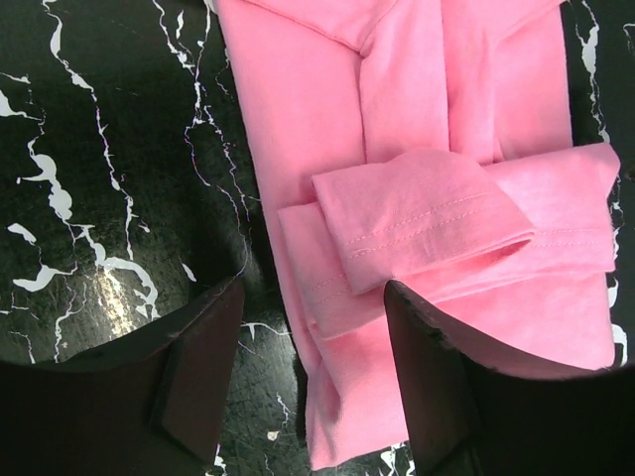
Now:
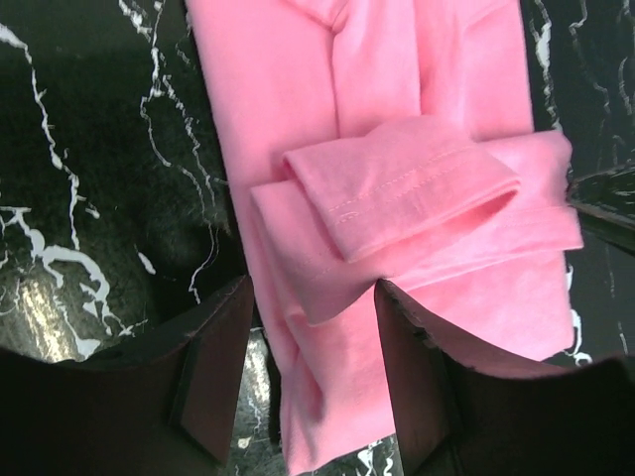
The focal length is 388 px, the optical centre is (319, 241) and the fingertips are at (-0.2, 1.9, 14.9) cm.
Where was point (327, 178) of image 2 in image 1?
[347, 209]
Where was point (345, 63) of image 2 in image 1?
[372, 86]
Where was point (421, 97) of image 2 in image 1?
[448, 115]
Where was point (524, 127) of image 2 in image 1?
[563, 140]
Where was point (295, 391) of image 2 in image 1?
[317, 393]
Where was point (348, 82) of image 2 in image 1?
[375, 105]
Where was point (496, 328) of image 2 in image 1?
[522, 343]
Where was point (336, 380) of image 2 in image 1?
[356, 384]
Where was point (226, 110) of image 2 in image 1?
[259, 135]
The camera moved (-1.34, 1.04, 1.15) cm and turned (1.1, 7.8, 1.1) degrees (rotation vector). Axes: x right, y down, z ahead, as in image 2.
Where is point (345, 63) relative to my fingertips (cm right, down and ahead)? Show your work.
Match in image 1: (372, 86)
Lens distortion: small
With the camera's turn undone = (372, 86) rotated by (-1.1, -7.8, -1.1) degrees = (316, 95)
Parallax in y = 95 − 63 = 32 px
Pixels from centre = 95 − 241 = -146 px
Depth = (focal length × move down − pixels from centre × move ahead) / parallax = (388 × 1.04 − (-146) × 1.15) / 32 = (403.52 − (-167.9)) / 32 = 571.42 / 32 = 17.9 cm
Right of the camera = (x − centre x) × depth / focal length = (345 − 319) × 17.9 / 388 = 1.2 cm
Down from the camera = (y − centre y) × depth / focal length = (63 − 241) × 17.9 / 388 = -8.2 cm
From the fingertips = (right, down, depth) − fingertips = (1.2, -8.2, 17.9) − (-0.2, 1.9, 14.9) = (1.4, -10.1, 3.0) cm
Between the fingers? no
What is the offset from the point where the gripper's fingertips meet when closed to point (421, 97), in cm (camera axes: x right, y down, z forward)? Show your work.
Match in image 1: (448, 115)
Lens distortion: small
With the camera's turn undone = (448, 115) rotated by (-1.1, -7.8, -1.1) degrees = (389, 125)
Parallax in x = 389 − 421 = -32 px
Pixels from centre = 389 − 319 = 70 px
Depth = (focal length × move right − pixels from centre × move ahead) / parallax = (388 × (-1.34) − 70 × 1.15) / (-32) = (-519.92 − 80.5) / (-32) = -600.42 / (-32) = 18.8 cm
Right of the camera = (x − centre x) × depth / focal length = (421 − 319) × 18.8 / 388 = 4.9 cm
Down from the camera = (y − centre y) × depth / focal length = (97 − 241) × 18.8 / 388 = -7.0 cm
From the fingertips = (right, down, depth) − fingertips = (4.9, -7.0, 18.8) − (-0.2, 1.9, 14.9) = (5.1, -8.9, 3.9) cm
Between the fingers? no
